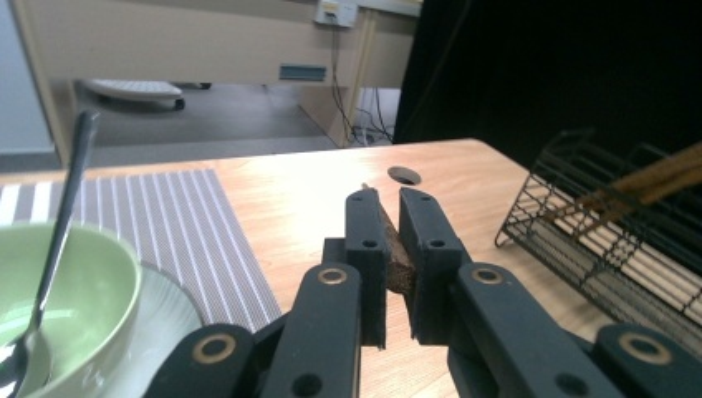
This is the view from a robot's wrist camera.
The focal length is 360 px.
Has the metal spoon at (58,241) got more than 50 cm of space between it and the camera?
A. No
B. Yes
A. No
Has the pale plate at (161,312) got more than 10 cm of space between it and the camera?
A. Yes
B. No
A. Yes
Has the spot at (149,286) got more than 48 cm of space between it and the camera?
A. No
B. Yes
A. No
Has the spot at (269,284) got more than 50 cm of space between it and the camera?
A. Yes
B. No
B. No
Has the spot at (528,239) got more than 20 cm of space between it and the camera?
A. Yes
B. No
A. Yes
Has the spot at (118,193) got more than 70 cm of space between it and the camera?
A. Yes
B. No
B. No
